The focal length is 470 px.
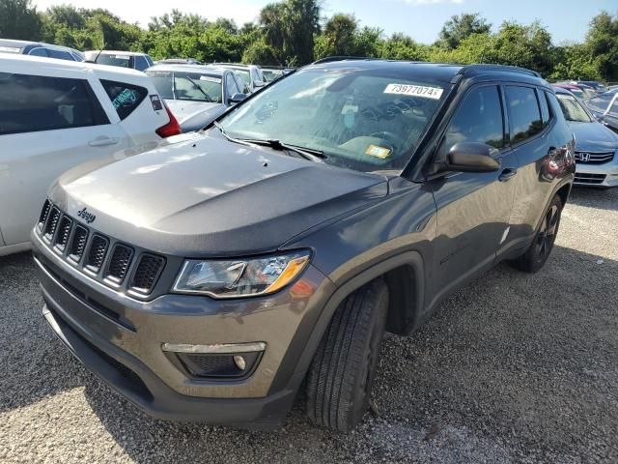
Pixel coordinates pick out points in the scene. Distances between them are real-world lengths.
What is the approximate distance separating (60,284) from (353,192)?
4.65 feet

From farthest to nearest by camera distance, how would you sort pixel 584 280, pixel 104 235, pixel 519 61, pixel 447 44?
pixel 447 44
pixel 519 61
pixel 584 280
pixel 104 235

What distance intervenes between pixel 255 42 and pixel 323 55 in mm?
6547

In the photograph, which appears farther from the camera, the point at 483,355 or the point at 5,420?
the point at 483,355

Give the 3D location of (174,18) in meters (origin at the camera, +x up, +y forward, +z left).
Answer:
(28.10, 61.50, 17.78)

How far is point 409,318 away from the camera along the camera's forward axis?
2.47m

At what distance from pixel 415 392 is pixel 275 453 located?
0.92 m

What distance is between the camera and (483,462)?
223cm

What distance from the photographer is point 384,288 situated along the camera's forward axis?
2232 mm

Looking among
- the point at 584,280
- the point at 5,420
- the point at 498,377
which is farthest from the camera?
the point at 584,280

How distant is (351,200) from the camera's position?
2107mm

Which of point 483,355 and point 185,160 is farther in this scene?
point 483,355

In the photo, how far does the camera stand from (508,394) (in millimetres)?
2729

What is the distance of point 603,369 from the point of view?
10.1 ft

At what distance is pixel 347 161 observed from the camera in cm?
253

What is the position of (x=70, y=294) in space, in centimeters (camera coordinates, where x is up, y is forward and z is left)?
(-28, 206, 106)

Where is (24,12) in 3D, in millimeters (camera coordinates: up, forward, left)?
(17619, 37375, 22808)

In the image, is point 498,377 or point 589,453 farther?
point 498,377

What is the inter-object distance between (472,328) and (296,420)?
1659 millimetres

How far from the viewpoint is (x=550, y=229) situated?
15.2ft

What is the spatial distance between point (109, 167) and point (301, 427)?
1.68 meters

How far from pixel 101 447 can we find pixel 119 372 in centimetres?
46

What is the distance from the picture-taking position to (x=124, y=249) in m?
1.86
